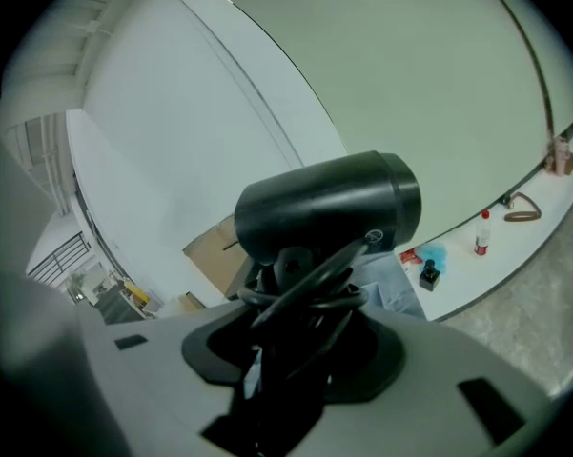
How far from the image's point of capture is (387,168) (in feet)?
0.256

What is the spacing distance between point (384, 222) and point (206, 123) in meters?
0.458

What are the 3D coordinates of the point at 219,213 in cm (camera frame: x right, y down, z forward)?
(-21.0, -4.6, 43.0)

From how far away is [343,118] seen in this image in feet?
1.179

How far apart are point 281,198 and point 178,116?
0.498 m

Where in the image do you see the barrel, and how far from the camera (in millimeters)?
[326,215], 92 millimeters

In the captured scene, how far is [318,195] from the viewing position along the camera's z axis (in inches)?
3.63

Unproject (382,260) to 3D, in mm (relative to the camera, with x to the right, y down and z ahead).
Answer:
(178, 60, 233)

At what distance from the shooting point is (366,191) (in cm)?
8.0

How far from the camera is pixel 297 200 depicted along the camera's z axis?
97 mm

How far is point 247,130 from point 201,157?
6.42 inches

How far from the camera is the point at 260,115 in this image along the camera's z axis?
27.1 centimetres

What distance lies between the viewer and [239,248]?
0.436m

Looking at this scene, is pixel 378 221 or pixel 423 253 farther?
pixel 423 253

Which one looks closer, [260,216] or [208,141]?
[260,216]

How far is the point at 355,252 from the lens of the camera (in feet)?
0.254

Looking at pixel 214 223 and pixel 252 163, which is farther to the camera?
pixel 214 223

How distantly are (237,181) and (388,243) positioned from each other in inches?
14.71
